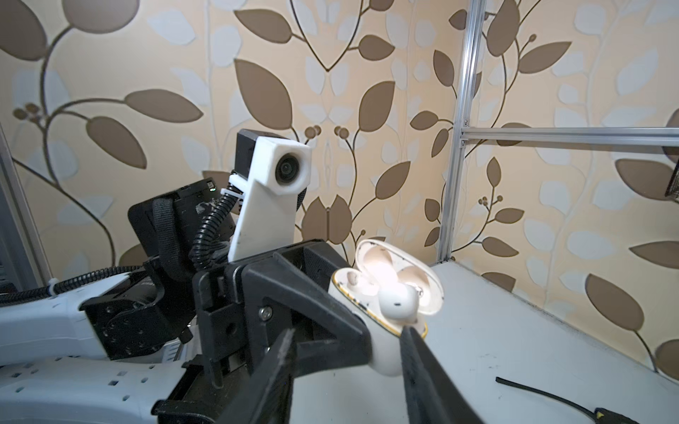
I'd like to know the width of the earbud. Give it in mm. Answer in JSON.
=> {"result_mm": 18}
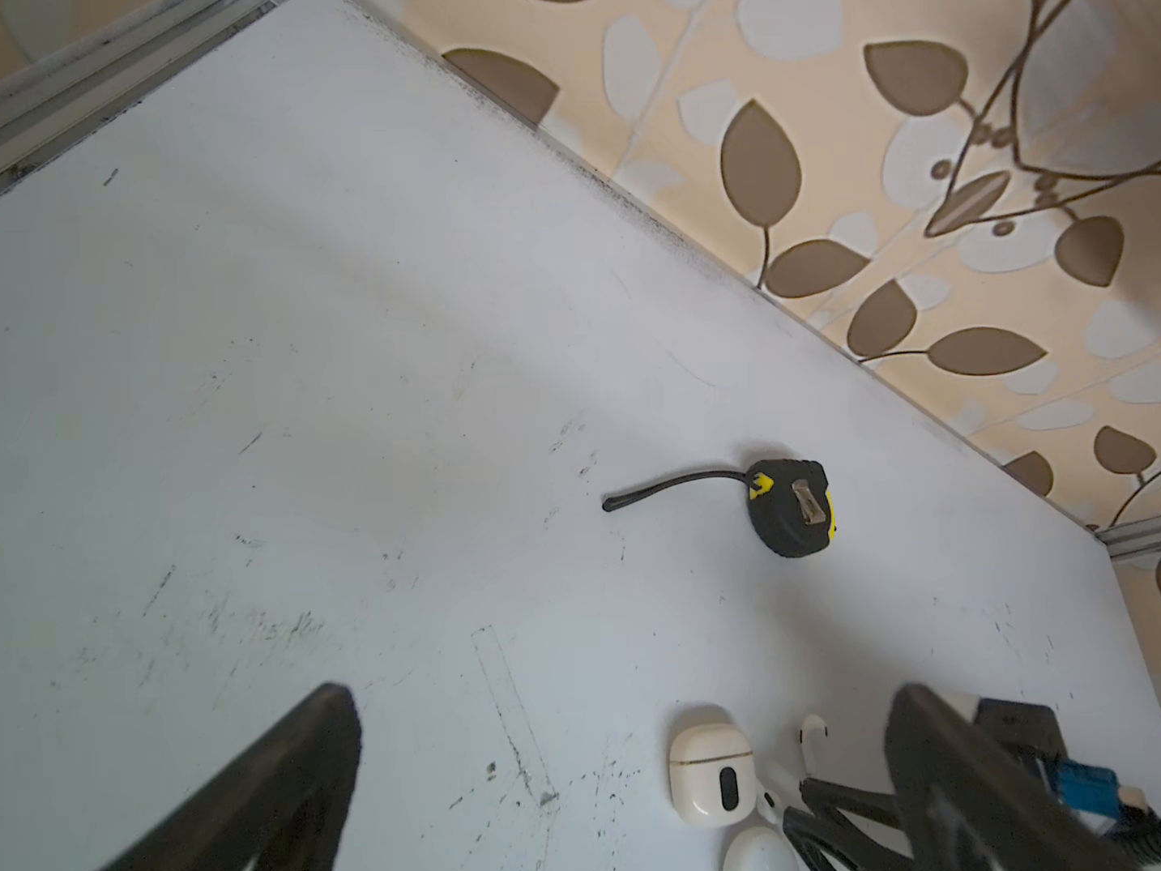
I'd like to know the width of the cream charging case @ <715, 787>. Give it in mm. Answer in JSON.
=> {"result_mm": 49}
